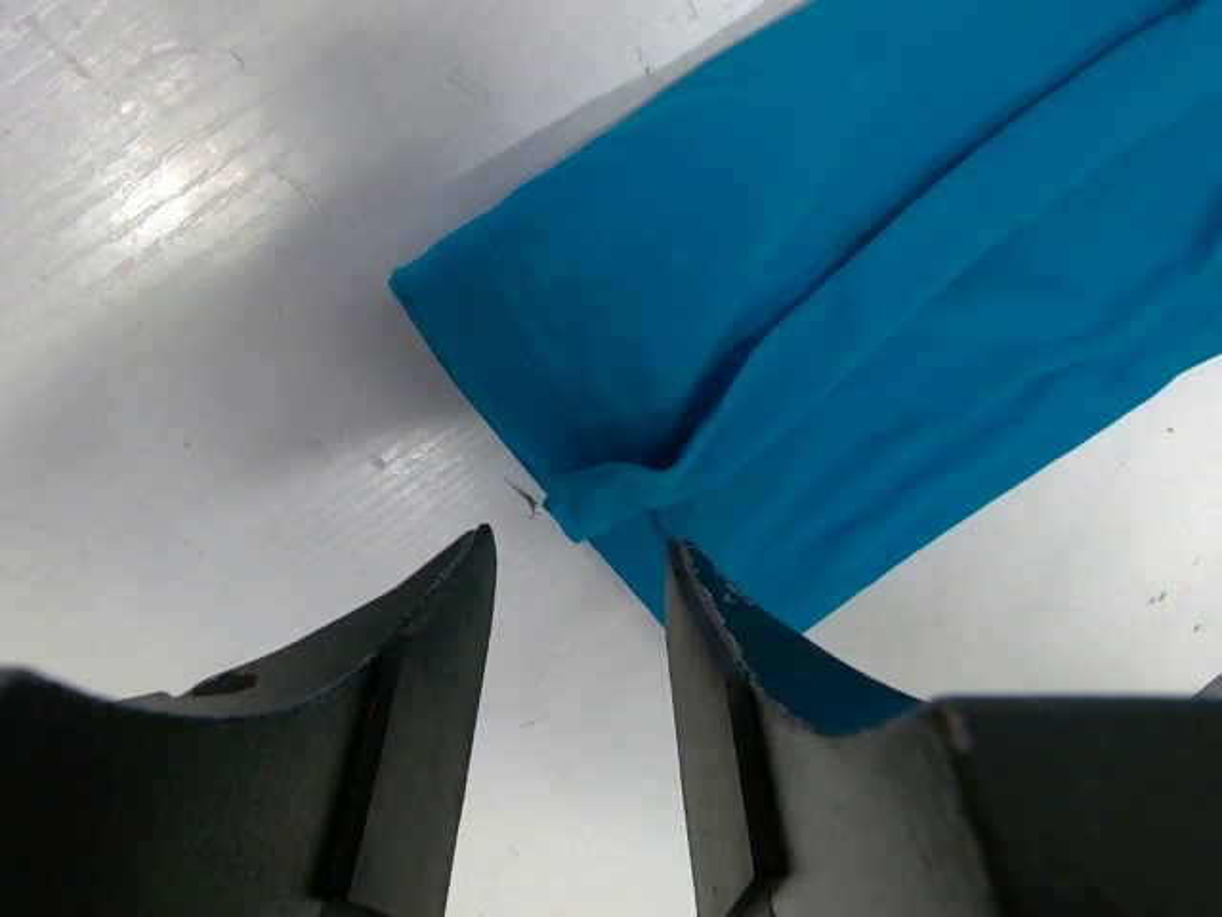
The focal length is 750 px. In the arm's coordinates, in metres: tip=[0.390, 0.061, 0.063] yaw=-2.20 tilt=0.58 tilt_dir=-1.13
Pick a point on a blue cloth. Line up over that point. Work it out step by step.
Blue cloth: pixel (902, 247)
Spot straight below the gripper: (533, 468)
Offset right in the image ~ 0.096 m
Offset up in the image ~ 0.053 m
Image right, in the arm's axes = (cos(yaw), sin(yaw)) = (cos(-2.20), sin(-2.20)) = (-0.589, -0.808)
Image up, in the arm's axes = (-sin(yaw), cos(yaw)) = (0.808, -0.589)
Move = offset right * image right + offset up * image up = 0.096 * (-0.589, -0.808) + 0.053 * (0.808, -0.589) = (-0.014, -0.109) m
Target = tip + move = (0.390, 0.061) + (-0.014, -0.109) = (0.376, -0.048) m
Length of the move = sqrt((-0.014)**2 + (-0.109)**2) = 0.110 m
Already lined up (within 0.02 m)? 0.110 >= 0.02, so no
